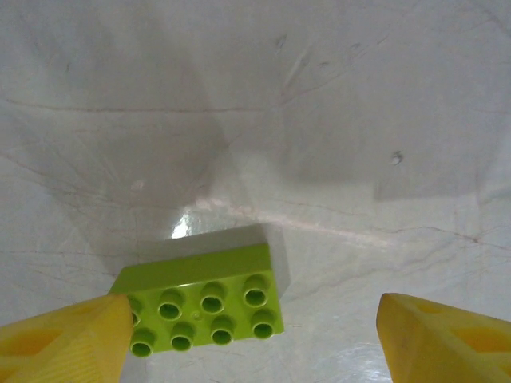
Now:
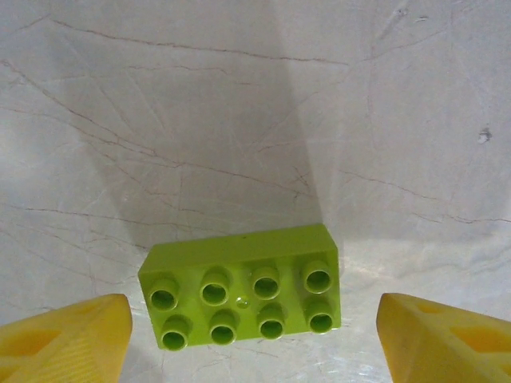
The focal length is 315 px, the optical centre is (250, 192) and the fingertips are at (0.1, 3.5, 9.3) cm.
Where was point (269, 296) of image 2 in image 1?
[215, 311]
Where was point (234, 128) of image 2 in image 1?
[173, 172]
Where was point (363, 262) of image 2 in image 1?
[305, 272]
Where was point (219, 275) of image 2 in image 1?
[174, 295]
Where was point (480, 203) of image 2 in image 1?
[403, 215]
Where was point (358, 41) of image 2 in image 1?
[269, 90]
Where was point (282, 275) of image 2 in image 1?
[227, 292]
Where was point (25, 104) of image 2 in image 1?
out of view
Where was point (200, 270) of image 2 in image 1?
[156, 293]
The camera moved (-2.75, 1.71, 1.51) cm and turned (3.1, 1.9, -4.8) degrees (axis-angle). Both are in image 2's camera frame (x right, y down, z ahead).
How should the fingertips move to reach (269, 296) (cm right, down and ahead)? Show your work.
Match in image 1: (215, 311)
Lens distortion: small
Corrected for the turn = (215, 311) rotated by (-3.1, -1.9, 4.8) degrees = (193, 328)
Shift in x = 193 - 269 = -76 px
Pixels from centre = 193 - 250 = -57 px
Depth = (focal length × move right - pixels from centre × move ahead) / shift = (315 × (-2.75) - (-57) × 1.51) / (-76) = (-866.25 - (-86.07)) / (-76) = -780.18 / (-76) = 10.3 cm
Right of the camera = (x - centre x) × depth / focal length = (269 - 250) × 10.3 / 315 = 0.6 cm
Down from the camera = (y - centre y) × depth / focal length = (296 - 192) × 10.3 / 315 = 3.4 cm
From the fingertips = (right, down, depth) - fingertips = (0.6, 3.4, 10.3) - (0.1, 3.5, 9.3) = (0.5, -0.1, 1.0) cm
Would the fingertips close on that exact spot? maybe
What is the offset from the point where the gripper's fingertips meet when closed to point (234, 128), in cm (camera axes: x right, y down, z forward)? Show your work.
Match in image 1: (173, 172)
Lens distortion: small
Corrected for the turn = (173, 172) rotated by (-3.1, -1.9, 4.8) degrees = (163, 182)
Shift in x = 163 - 234 = -71 px
Pixels from centre = 163 - 250 = -87 px
Depth = (focal length × move right - pixels from centre × move ahead) / shift = (315 × (-2.75) - (-87) × 1.51) / (-71) = (-866.25 - (-131.37)) / (-71) = -734.88 / (-71) = 10.4 cm
Right of the camera = (x - centre x) × depth / focal length = (234 - 250) × 10.4 / 315 = -0.5 cm
Down from the camera = (y - centre y) × depth / focal length = (128 - 192) × 10.4 / 315 = -2.1 cm
From the fingertips = (right, down, depth) - fingertips = (-0.5, -2.1, 10.4) - (0.1, 3.5, 9.3) = (-0.6, -5.6, 1.1) cm
Would the fingertips close on that exact spot? no
